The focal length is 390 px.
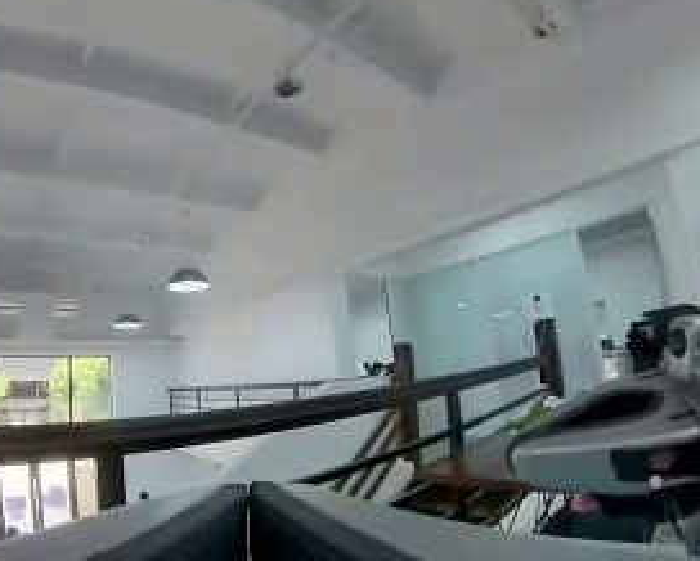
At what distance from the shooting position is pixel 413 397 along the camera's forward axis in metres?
1.419

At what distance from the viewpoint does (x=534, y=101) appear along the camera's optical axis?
3221 mm

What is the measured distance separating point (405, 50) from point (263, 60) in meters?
1.314

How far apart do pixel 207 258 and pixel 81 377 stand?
2.924 m

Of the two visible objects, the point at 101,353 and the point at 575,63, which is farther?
the point at 101,353

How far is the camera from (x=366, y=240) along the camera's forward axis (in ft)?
14.476

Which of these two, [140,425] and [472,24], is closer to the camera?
[140,425]

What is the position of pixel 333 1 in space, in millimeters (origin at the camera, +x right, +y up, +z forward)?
(-28, 2216, 2757)

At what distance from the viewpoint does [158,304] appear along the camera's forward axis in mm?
6101

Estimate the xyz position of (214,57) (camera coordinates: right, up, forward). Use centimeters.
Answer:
(-114.1, 208.1, 314.1)

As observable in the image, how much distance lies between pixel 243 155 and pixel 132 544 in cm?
504.1

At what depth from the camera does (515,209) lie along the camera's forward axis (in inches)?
134.60

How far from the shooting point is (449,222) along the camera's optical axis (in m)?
3.773

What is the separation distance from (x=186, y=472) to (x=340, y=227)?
410.8 centimetres

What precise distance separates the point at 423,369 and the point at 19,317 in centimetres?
650.8

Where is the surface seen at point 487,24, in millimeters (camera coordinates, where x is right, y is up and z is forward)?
(1317, 2249, 3181)

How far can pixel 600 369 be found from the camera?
4.497 meters

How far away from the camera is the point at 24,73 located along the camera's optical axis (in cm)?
231.8

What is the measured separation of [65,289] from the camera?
5.208m

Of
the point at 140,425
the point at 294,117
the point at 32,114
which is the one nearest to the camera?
the point at 140,425

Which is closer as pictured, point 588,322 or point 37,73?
point 37,73

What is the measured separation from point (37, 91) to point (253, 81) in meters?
2.135

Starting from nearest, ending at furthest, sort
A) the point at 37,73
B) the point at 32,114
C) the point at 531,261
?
the point at 37,73 → the point at 32,114 → the point at 531,261
